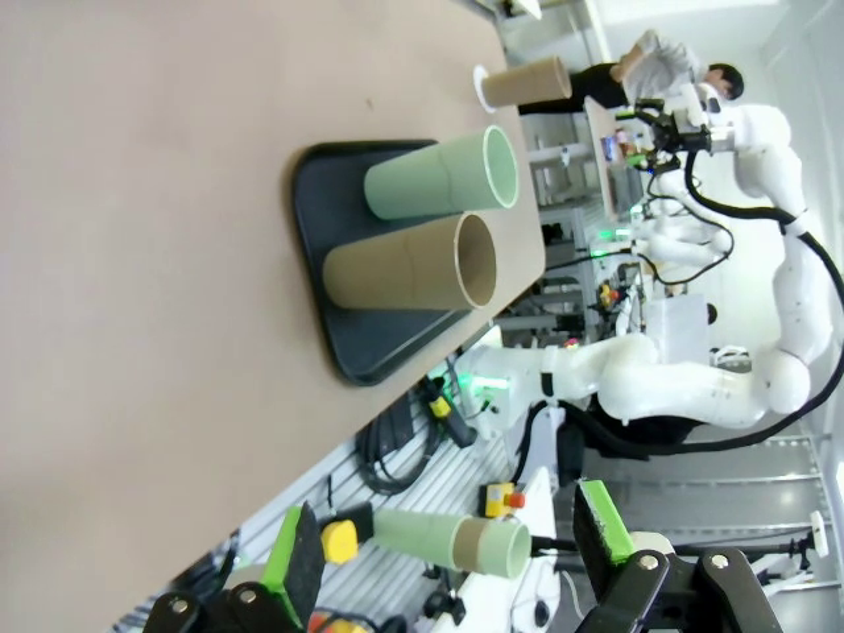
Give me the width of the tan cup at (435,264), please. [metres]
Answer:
0.073 metres.
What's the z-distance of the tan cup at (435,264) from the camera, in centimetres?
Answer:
39.3 centimetres.
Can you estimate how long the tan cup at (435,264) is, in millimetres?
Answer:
168 millimetres.
